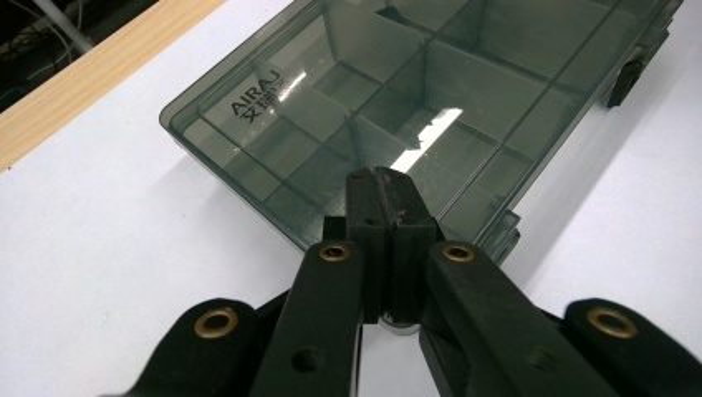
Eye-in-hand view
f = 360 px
Estimate how far from the lens the box near 431,91 is. Write numbers in words.
seventeen centimetres
How far away from the viewer does the surface at 300,23 sit? Write numbers in words.
eighteen centimetres
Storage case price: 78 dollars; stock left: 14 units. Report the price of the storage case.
78 dollars
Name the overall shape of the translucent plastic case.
Rectangular
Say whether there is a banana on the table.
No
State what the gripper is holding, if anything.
Nothing visible; its fingers are closed
